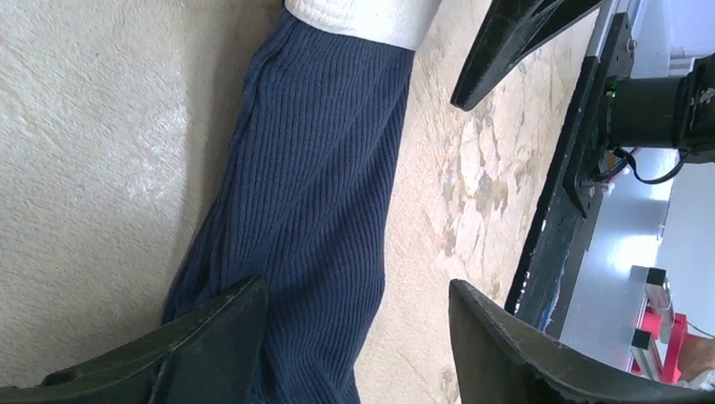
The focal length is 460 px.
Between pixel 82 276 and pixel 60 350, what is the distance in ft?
0.063

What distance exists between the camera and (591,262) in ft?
1.522

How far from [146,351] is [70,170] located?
0.178ft

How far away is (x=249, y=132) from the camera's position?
0.445 ft

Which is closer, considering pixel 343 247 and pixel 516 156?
pixel 343 247

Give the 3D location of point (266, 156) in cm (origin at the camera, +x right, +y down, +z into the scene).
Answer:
(-2.7, -1.4, 13.9)

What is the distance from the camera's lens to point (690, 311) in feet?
6.591

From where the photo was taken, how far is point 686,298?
6.682 ft

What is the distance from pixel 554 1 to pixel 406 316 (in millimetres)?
157

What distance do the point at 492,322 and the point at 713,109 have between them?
1.159ft

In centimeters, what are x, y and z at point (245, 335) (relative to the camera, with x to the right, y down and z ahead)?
(-3.1, 3.7, 12.7)

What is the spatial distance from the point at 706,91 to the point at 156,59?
15.76 inches

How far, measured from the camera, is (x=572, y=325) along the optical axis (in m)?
0.443

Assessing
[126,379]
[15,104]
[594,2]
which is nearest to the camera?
[126,379]

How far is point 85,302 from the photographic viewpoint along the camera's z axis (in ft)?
0.392

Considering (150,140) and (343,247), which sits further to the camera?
(343,247)

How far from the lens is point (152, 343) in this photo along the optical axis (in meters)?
0.091

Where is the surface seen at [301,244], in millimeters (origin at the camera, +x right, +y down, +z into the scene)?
(-18, 14, 153)

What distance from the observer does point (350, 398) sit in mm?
175

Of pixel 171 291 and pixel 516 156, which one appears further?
pixel 516 156

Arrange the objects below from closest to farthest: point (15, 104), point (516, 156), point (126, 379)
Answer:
1. point (126, 379)
2. point (15, 104)
3. point (516, 156)

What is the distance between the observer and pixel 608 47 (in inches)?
16.40

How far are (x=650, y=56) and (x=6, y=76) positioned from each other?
65.7cm
